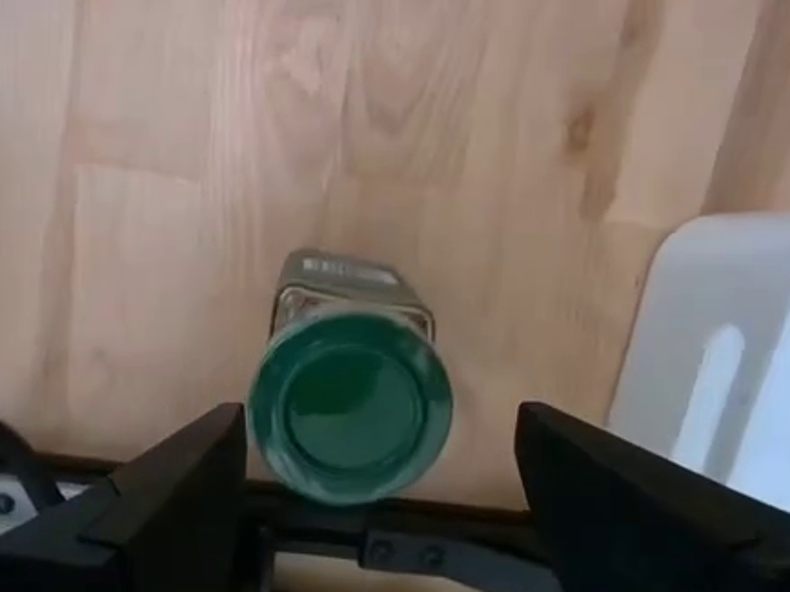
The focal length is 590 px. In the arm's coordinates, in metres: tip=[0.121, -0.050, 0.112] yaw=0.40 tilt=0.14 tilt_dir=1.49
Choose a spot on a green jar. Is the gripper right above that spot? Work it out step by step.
Green jar: pixel (352, 403)
Where the gripper would land: (367, 410)
Offset right in the picture ≈ -0.003 m
Offset up in the picture ≈ 0.001 m
Picture right, in the arm's axes = (cos(yaw), sin(yaw)) = (cos(0.40), sin(0.40)) = (0.921, 0.389)
Picture up, in the arm's axes = (-sin(yaw), cos(yaw)) = (-0.389, 0.921)
Move = offset right × picture right + offset up × picture up = -0.003 × (0.921, 0.389) + 0.001 × (-0.389, 0.921) = (-0.003, 0.000) m
Target = tip + move = (0.121, -0.050) + (-0.003, 0.000) = (0.118, -0.050) m
Length of the move = √((-0.003)² + 0.000²) = 0.003 m
Lined up (within 0.02 m)? 0.003 < 0.02, so yes
